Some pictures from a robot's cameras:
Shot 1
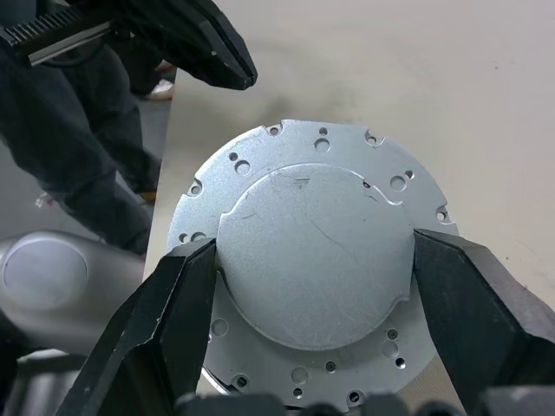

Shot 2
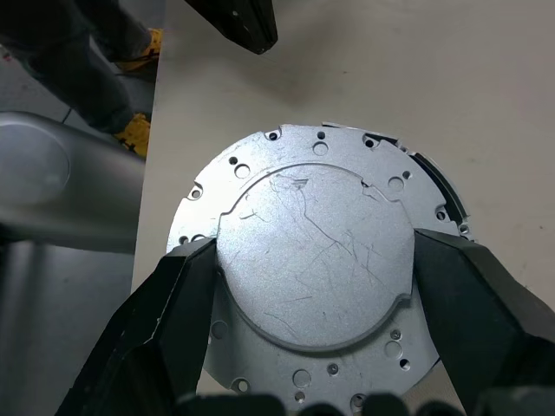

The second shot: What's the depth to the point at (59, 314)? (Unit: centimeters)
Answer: 79.8
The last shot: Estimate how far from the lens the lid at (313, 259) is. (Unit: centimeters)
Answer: 9.3
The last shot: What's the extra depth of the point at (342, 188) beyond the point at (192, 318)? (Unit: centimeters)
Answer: 2.4
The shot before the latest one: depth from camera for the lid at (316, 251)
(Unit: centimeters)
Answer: 9.3
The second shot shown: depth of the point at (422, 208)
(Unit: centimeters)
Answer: 9.6
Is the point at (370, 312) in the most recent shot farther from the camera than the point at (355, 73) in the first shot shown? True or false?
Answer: False
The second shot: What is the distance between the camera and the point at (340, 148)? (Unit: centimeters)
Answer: 10.2
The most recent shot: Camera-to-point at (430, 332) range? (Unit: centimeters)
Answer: 8.4
